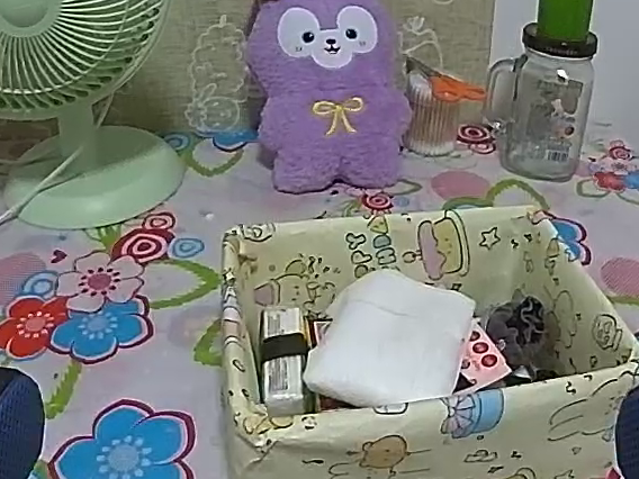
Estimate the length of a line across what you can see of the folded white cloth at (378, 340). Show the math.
Physical size ~ 6.8 cm
Opposite edges: (330, 324), (459, 367)
Apparent size = sqrt((459 - 330)**2 + (367 - 324)**2) = 136 px
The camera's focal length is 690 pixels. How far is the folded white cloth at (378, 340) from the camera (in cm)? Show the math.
Distance = focal length * physical size / apparent size = 690 * 6.8 / 136 = 34.5 cm
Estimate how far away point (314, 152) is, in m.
0.609
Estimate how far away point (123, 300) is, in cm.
48.5
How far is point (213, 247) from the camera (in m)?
0.550
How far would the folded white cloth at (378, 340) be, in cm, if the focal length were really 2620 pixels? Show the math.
Distance = focal length * physical size / apparent size = 2620 * 6.8 / 136 = 131.0 cm
